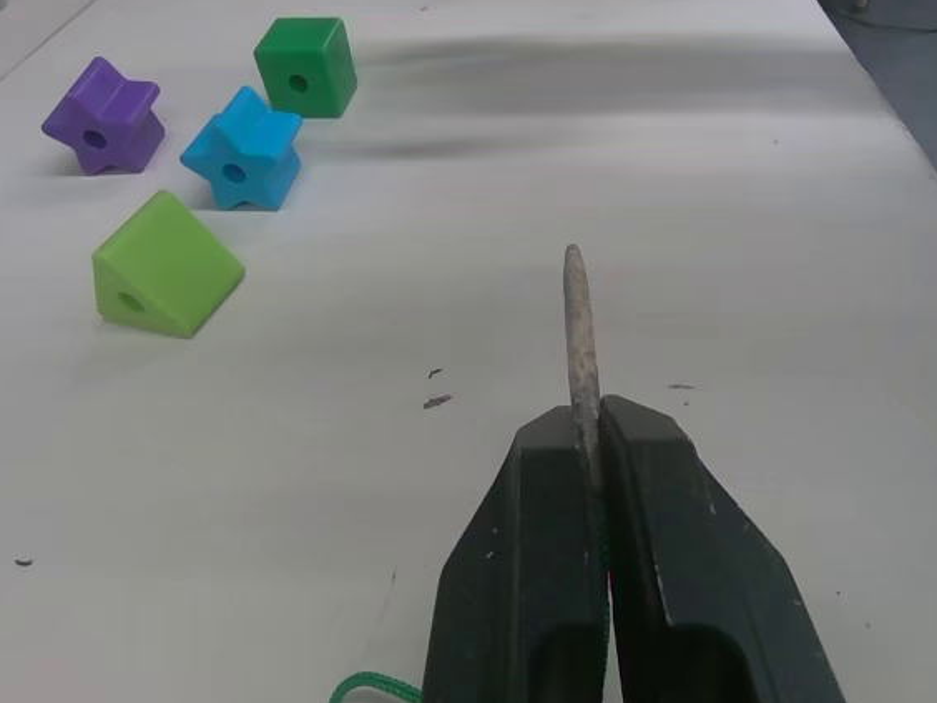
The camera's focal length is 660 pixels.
- Which way, left or right, should the view swing so the shot moves off the purple star-shaped block @ (102, 117) and onto the dark green cube @ (306, 67)?
= right
- If the dark green cube @ (306, 67) were nudged slightly to the left from the camera's view, would the dark green cube @ (306, 67) and the purple star-shaped block @ (102, 117) end up closer together or further apart?
= closer together
